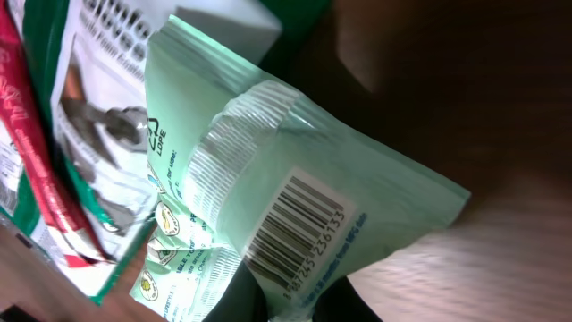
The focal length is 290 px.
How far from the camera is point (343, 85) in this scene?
77mm

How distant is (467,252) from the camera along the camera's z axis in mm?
81

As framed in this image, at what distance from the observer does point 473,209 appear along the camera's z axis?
75 millimetres

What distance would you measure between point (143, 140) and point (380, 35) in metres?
0.086

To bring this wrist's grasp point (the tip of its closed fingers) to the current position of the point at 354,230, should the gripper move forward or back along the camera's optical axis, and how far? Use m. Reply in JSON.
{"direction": "back", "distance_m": 0.032}

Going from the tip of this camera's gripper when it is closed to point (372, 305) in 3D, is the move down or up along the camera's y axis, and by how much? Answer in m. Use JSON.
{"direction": "down", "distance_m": 0.018}

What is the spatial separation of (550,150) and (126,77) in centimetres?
11.7

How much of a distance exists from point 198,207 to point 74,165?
0.092 metres

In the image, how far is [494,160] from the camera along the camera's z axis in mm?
68

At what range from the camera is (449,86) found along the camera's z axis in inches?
2.60

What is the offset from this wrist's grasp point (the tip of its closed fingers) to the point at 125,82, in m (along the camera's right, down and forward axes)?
(-0.052, -0.060, 0.001)

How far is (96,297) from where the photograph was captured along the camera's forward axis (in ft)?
0.704

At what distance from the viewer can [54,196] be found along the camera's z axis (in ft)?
0.463

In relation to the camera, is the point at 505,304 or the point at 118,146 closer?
the point at 505,304

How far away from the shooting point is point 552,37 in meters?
0.055

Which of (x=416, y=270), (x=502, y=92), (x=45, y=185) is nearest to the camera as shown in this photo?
(x=502, y=92)

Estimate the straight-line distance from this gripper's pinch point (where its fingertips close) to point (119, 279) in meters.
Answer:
0.166

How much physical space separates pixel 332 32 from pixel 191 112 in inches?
1.61

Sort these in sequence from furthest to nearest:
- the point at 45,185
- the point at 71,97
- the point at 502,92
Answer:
the point at 45,185 → the point at 71,97 → the point at 502,92

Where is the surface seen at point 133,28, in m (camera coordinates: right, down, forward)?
(-0.045, -0.039, 0.085)

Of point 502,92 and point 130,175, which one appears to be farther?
point 130,175

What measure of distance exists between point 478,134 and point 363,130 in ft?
0.088

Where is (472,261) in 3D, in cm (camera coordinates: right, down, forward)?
(5.3, 2.9, 8.1)

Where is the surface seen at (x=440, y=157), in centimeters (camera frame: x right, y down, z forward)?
(4.0, 0.0, 7.4)

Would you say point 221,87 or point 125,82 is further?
point 125,82

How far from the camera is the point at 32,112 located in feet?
0.413

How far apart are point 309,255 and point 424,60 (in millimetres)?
51
